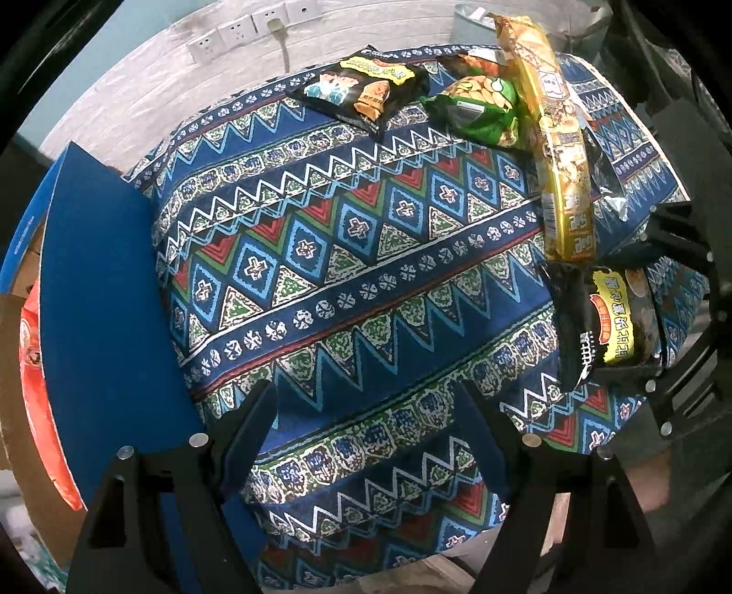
Input: Q: distance between point (282,380) and point (382,513), in mm? Roughly is fine.
Output: 95
Input: Q: distance between point (341,246) and point (430,318), in mm? Roughly is fine.
Output: 70
Input: Q: distance between point (323,245) and point (500,194), in mm? Roughly is fine.
Output: 142
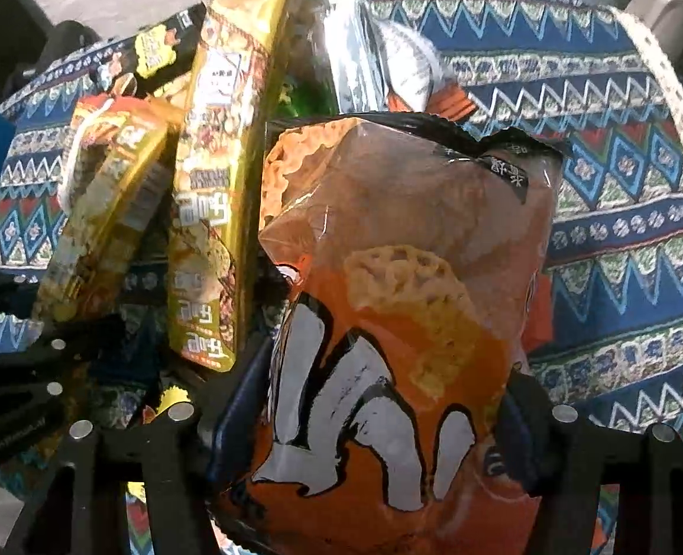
Input: Q: distance between point (333,401) and point (143,364), in mm? Roughly is fine.
Output: 161
Input: Q: distance between point (358,44) and point (220,352), in mm? Roughly is fine.
Output: 155
Input: Q: distance between point (226,250) and point (407,489), in mm? Roughly is fine.
Output: 115
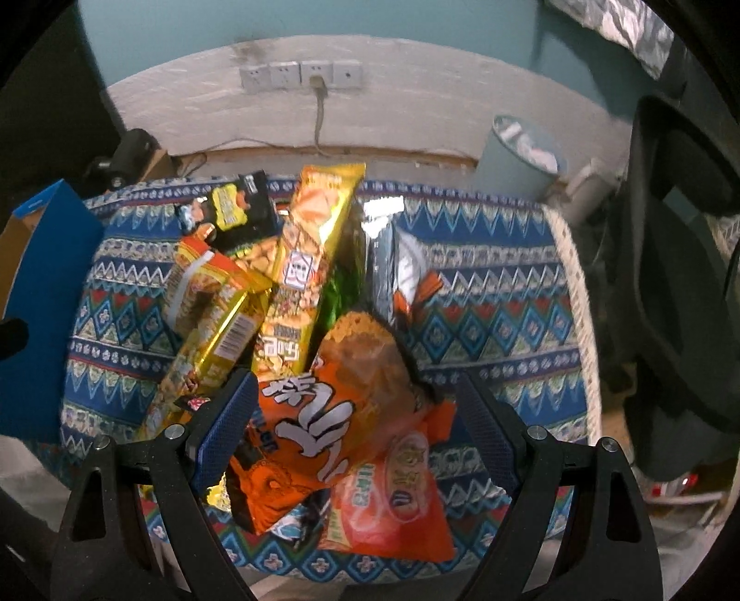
Input: Q: distance between point (494,236) and point (243,290), in mm? Roughly is fine.
Output: 264
Input: Q: distance between point (148,322) and point (338,205), in mm? Roughly is fine.
Output: 226
Input: Q: distance between point (177,98) and point (193,280), in mm? Roughly is fine.
Output: 823
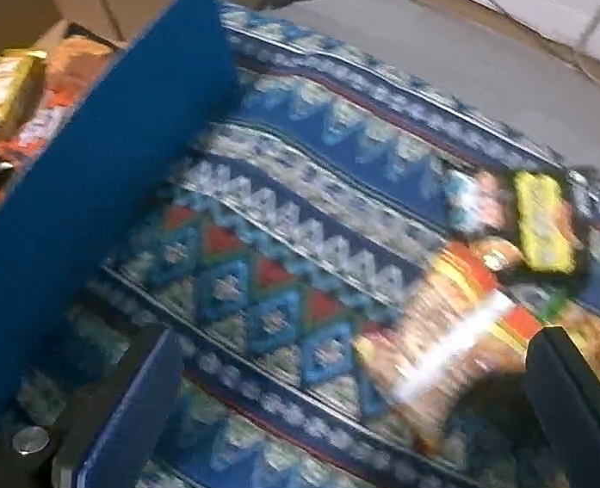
Input: Q: distance between point (513,420) and point (588,468), in mm? Roughly is fine.
Output: 233
Input: Q: distance between point (482,418) and point (403,223), in mm? Roughly is fine.
Output: 129
Input: Q: distance between point (213,474) and point (496,132), in mm? Roughly is fine.
Output: 273
